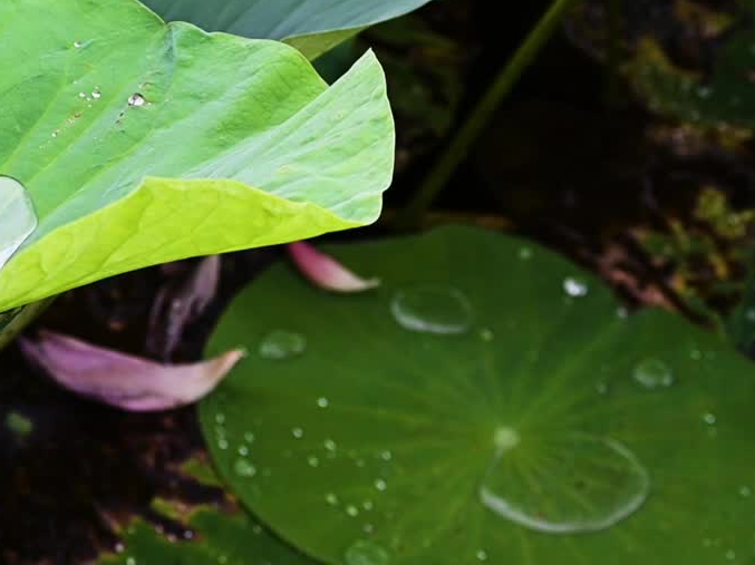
true length of the small water bead located at (571, 494): 82mm.
distance between the small water bead located at (571, 494) and the fallen pink petal located at (124, 373): 229mm.
the small water bead located at (571, 494) depth from viewpoint: 1068mm.
depth to the fallen pink petal located at (124, 373): 1101mm.
